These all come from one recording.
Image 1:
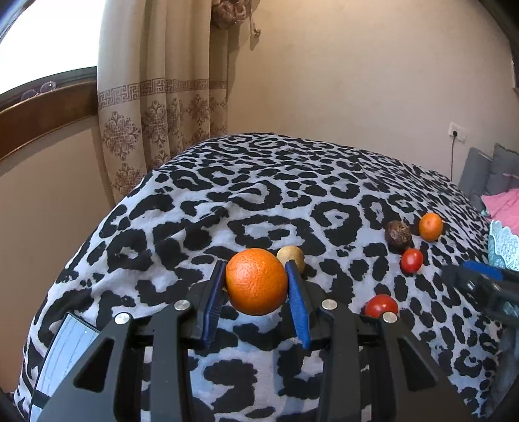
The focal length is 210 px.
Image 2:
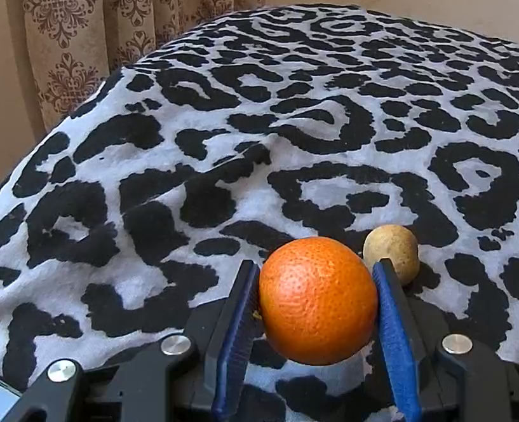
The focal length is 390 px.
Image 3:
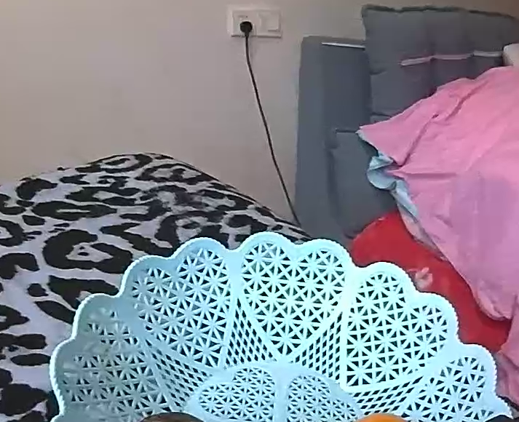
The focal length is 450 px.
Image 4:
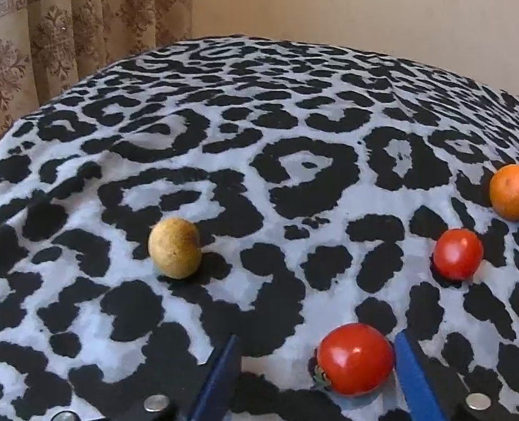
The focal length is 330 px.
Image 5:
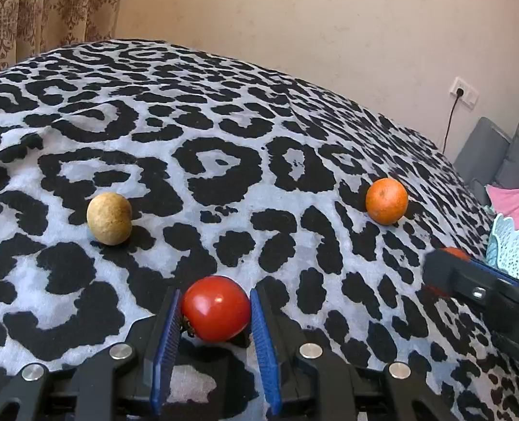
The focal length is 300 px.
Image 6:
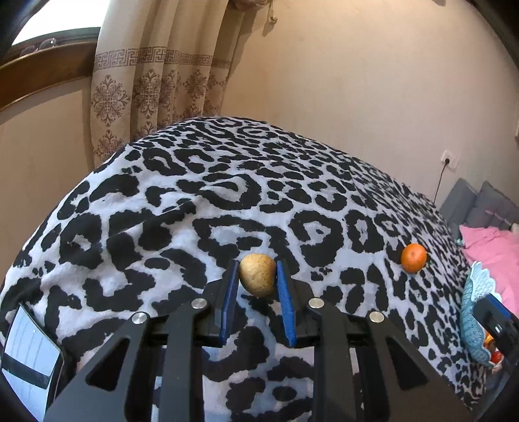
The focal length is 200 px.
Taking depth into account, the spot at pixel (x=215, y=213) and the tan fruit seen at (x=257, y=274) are 9.6 centimetres apart.
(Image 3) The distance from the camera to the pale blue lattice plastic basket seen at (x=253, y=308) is 27.5 centimetres.
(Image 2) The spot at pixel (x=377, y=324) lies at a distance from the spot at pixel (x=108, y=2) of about 61.3 centimetres.
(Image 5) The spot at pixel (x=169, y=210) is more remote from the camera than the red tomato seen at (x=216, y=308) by 6.5 centimetres.
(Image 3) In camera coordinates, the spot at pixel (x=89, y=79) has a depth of 110.5 centimetres.
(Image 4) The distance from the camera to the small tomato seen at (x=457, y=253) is 14.5 centimetres.
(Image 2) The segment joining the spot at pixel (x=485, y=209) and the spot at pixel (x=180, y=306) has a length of 17.3 centimetres.
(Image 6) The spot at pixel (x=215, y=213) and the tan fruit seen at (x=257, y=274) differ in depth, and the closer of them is the tan fruit seen at (x=257, y=274).
